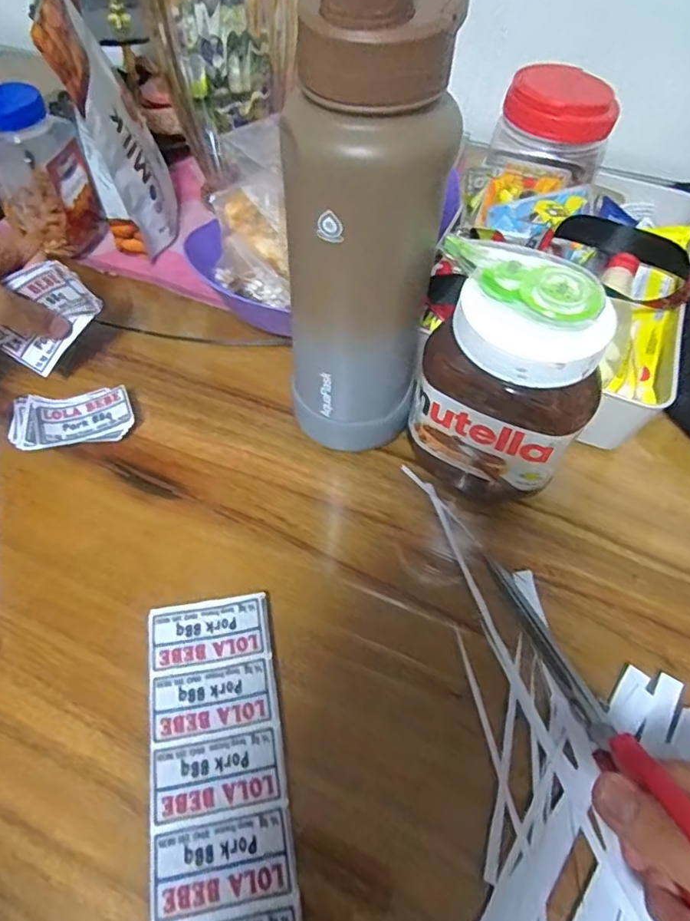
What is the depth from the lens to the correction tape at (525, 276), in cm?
31.8
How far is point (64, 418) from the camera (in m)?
0.449
